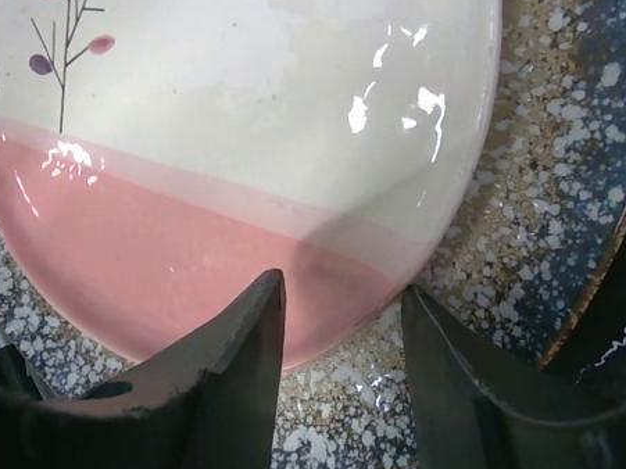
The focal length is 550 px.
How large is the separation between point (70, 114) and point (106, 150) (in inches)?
0.81

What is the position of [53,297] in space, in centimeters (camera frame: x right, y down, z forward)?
(-9.9, 2.4, 21.4)

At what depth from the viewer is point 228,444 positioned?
3.20 inches

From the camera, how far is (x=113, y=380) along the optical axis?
3.22 inches

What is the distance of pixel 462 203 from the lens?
14.0 cm

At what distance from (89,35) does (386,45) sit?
10.9 cm

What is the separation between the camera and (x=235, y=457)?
86mm

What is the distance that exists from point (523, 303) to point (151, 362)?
89 mm

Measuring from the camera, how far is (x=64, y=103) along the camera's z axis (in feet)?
0.655

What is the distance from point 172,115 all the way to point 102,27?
0.041 m

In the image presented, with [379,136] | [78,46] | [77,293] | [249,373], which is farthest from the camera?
[77,293]

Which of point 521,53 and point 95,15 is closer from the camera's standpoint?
point 521,53

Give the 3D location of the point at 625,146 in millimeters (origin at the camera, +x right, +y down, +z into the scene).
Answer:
(67, -19, 111)

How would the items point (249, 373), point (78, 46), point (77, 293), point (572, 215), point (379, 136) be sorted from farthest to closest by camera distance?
point (77, 293), point (78, 46), point (379, 136), point (572, 215), point (249, 373)

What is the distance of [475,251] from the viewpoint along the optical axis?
0.141 m

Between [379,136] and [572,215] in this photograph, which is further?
[379,136]

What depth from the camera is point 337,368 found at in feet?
0.549

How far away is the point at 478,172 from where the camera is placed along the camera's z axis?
137 millimetres

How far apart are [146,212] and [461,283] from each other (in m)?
0.110

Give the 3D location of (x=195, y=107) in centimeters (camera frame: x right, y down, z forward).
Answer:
(-3.7, -4.0, 17.3)

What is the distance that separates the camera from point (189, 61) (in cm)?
17.1

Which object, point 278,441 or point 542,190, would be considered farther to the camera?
point 278,441

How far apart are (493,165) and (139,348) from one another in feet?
0.450
